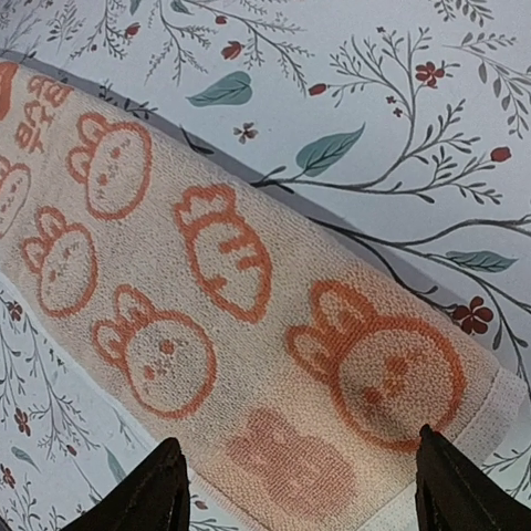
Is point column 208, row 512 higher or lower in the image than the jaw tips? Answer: lower
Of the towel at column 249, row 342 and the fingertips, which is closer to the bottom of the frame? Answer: the fingertips
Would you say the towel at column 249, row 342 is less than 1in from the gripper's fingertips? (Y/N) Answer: N
